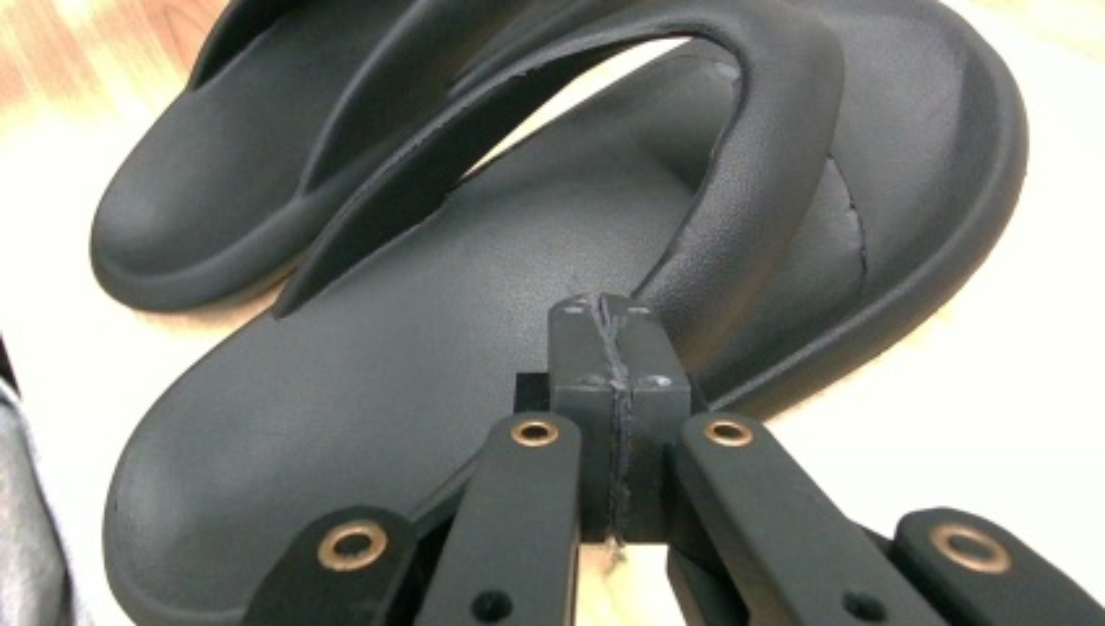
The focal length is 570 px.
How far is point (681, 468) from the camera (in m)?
0.07
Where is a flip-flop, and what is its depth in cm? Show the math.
Pixel: (332, 413)
Edges: (130, 441), (1005, 73)
Size in pixels = sqrt((1005 - 130)**2 + (441 - 73)**2) = 949 px
True size ~ 27.8 cm
Distance = focal length * true size / size in pixels = 570 * 27.8 / 949 = 16.7 cm
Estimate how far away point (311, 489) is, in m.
0.15
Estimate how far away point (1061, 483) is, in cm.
13.5
